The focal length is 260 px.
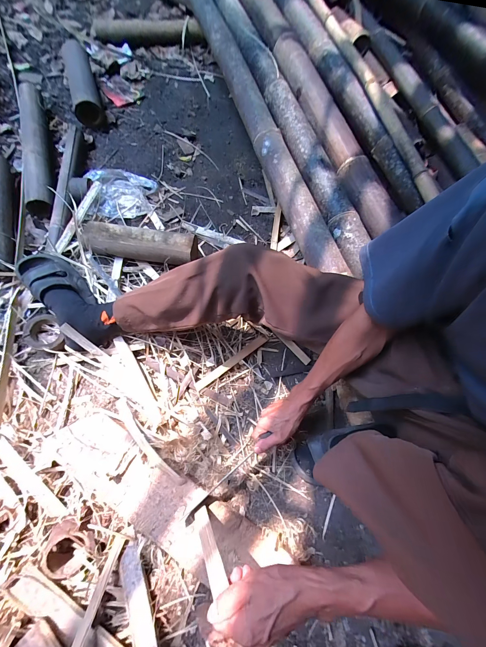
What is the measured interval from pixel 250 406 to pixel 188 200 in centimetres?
65.0

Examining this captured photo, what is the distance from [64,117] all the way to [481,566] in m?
1.372

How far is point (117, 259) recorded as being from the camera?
69.4 centimetres

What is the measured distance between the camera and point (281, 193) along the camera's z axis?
2.348ft

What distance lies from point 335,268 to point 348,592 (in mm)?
556

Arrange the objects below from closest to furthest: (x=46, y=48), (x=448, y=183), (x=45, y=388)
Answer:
1. (x=45, y=388)
2. (x=448, y=183)
3. (x=46, y=48)

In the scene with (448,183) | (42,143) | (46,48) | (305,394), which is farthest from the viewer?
(46,48)

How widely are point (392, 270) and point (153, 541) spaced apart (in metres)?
0.623

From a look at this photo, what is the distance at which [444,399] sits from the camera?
33.8 cm

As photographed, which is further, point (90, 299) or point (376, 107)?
point (376, 107)

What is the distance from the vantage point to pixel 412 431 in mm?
364

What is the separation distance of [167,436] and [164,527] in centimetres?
16.2

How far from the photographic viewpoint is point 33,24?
1.025m

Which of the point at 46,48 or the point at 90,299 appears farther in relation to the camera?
the point at 46,48

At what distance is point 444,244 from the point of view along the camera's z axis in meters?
0.224

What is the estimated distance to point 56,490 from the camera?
53.5 cm

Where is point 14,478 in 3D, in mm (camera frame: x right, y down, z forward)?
(-470, 319, 531)

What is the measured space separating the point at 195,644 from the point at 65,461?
416mm

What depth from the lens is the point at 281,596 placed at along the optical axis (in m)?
0.286

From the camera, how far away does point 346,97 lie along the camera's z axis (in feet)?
2.734

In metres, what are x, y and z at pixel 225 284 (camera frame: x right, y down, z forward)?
(-0.031, -0.070, 0.461)

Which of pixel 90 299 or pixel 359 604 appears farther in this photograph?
pixel 90 299

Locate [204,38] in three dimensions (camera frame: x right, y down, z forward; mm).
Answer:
(-155, -1145, 1035)
